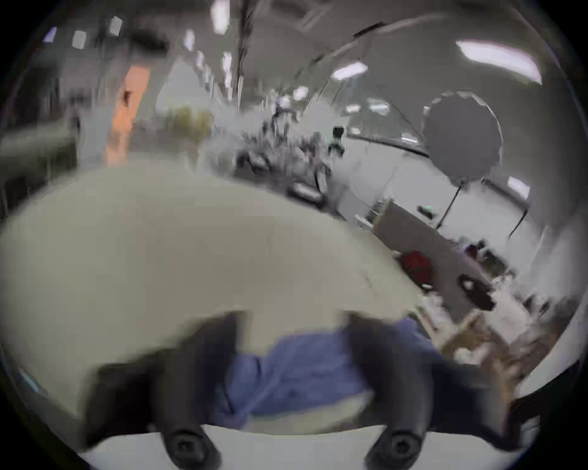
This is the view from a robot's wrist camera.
point (355, 204) distance to camera - 3.12 meters
point (289, 257) or point (234, 271) farther away - Point (289, 257)
camera range to point (333, 89) - 4.58 meters
viewer distance to point (387, 254) - 1.16 meters
point (209, 285) vs point (412, 272) farther - Point (412, 272)
